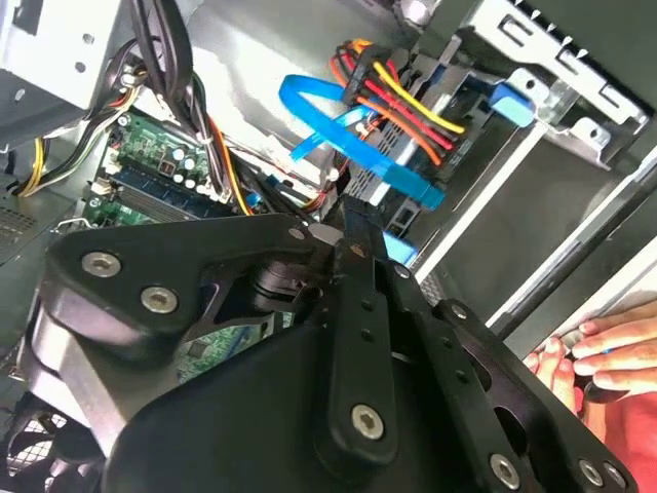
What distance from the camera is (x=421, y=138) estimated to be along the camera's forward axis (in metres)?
0.162

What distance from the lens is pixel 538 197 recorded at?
0.227m

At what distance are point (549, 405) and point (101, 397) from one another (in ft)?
0.317

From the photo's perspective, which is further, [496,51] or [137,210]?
[137,210]

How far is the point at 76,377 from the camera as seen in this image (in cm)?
7.2

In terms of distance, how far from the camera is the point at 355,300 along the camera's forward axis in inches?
3.75

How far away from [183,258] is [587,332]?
45.2 cm

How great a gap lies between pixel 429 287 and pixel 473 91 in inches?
5.30

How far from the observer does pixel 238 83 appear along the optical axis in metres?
0.296

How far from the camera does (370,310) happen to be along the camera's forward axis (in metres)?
0.095

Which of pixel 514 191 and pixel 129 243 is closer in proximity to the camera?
pixel 129 243

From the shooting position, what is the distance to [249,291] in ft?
0.372

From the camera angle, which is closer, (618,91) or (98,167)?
(618,91)

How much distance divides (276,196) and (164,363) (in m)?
0.200

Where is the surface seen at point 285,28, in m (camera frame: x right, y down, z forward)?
(-0.028, -0.149, 0.280)

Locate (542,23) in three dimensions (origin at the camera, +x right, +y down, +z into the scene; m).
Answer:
(0.070, -0.072, 0.131)

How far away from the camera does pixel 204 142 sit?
23.9cm
